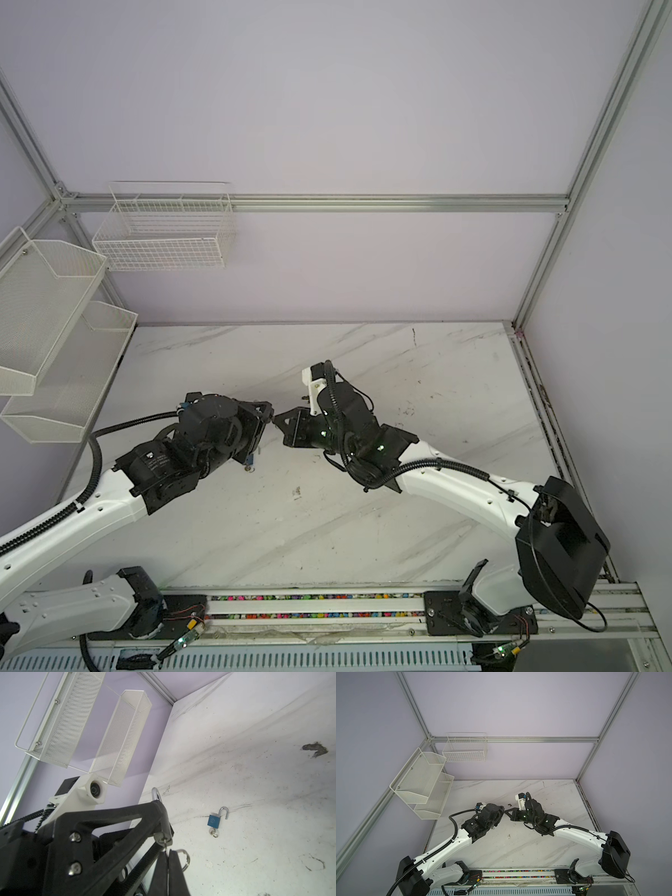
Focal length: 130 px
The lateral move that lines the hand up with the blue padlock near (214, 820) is eleven centimetres right.
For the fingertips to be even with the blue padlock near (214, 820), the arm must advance seventeen centimetres.
